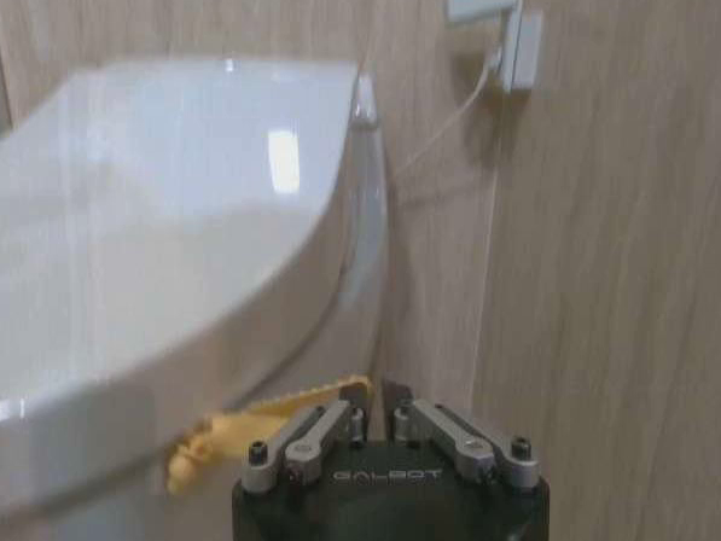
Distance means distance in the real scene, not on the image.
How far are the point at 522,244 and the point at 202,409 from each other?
53.6 centimetres

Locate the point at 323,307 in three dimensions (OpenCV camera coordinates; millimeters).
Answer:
(-33, 24, 329)

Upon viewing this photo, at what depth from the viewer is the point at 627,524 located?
1.084 ft

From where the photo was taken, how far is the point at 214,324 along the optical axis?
21.6cm

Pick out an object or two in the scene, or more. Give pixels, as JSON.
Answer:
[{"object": "yellow tag", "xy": [260, 418]}]

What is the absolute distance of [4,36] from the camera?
76.0 centimetres

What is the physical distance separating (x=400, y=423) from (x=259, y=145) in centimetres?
29.7

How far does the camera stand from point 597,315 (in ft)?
1.311

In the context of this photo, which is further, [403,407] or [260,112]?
[260,112]

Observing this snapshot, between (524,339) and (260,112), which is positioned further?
(524,339)

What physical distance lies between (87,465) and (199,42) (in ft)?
2.417

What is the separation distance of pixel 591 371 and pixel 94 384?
0.431m

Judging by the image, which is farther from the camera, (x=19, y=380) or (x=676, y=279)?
(x=676, y=279)

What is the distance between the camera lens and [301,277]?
0.940 feet

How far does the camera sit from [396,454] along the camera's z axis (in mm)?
136

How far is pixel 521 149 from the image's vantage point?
64.9 cm

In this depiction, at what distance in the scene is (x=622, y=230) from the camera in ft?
1.212

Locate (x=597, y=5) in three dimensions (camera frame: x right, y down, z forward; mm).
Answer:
(272, -229, 444)
